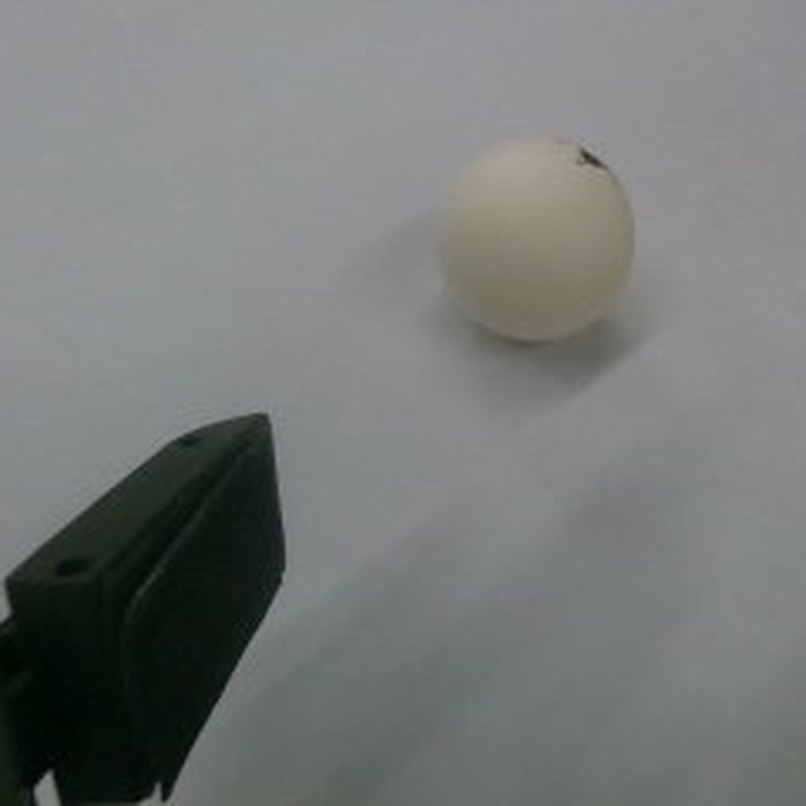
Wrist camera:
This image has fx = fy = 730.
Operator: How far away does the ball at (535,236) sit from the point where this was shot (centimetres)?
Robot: 13.0
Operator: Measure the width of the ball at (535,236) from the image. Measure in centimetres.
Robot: 3.7
